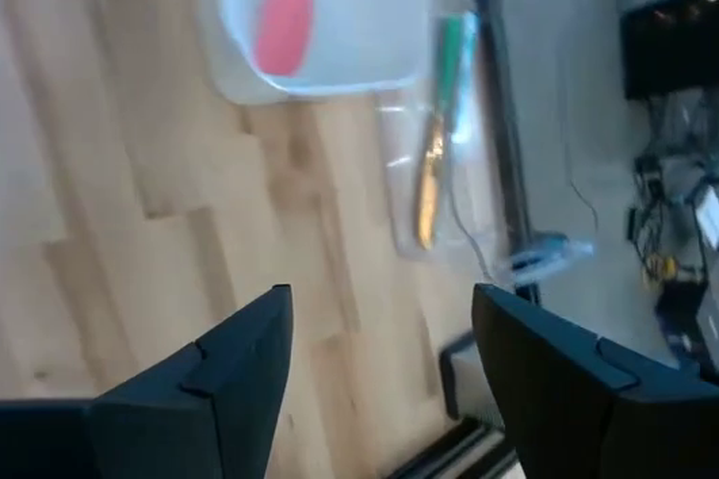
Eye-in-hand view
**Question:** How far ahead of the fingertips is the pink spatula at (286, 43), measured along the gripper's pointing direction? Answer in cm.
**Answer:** 25.5 centimetres

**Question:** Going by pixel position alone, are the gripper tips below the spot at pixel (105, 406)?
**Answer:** no

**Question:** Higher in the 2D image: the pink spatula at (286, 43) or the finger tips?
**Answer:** the pink spatula at (286, 43)

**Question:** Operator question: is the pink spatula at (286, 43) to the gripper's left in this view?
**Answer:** yes

